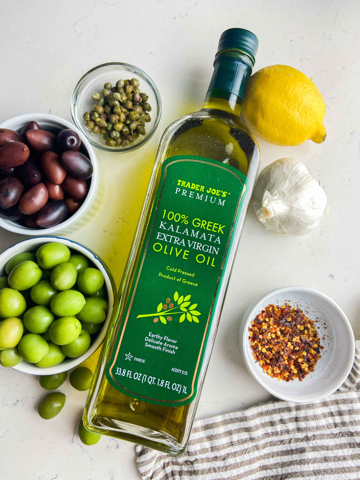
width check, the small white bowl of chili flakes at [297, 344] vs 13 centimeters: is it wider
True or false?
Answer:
False.
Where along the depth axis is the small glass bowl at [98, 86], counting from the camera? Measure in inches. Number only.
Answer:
14.2
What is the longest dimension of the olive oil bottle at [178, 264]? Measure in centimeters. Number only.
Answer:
29.8
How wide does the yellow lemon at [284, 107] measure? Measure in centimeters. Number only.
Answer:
5.8
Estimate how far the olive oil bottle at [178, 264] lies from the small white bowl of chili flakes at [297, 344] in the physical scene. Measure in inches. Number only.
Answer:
5.4
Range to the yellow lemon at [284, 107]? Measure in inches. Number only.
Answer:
12.7
